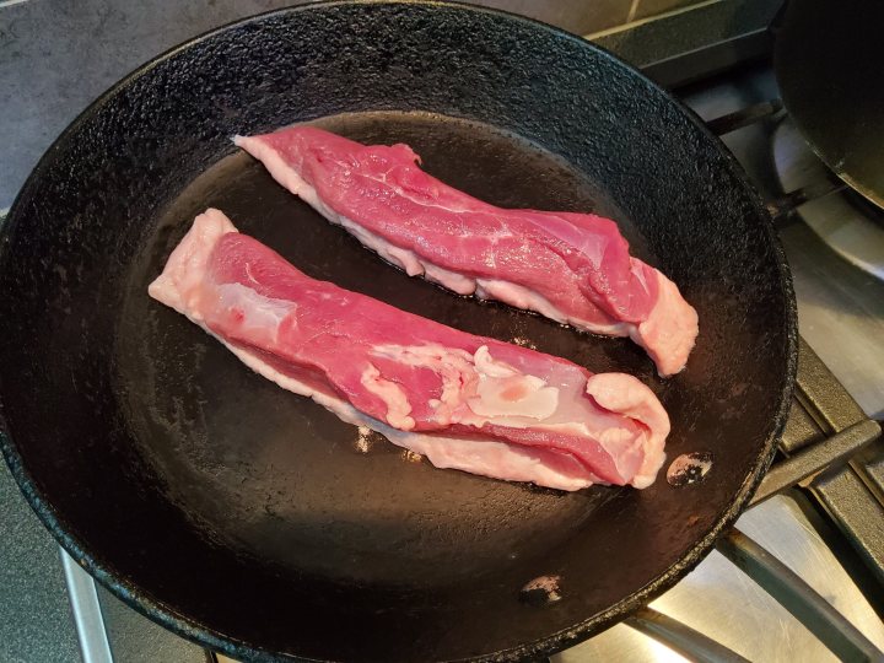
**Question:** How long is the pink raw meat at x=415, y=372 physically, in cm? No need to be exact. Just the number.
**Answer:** 18

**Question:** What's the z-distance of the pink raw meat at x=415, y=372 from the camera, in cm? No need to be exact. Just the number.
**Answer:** 35

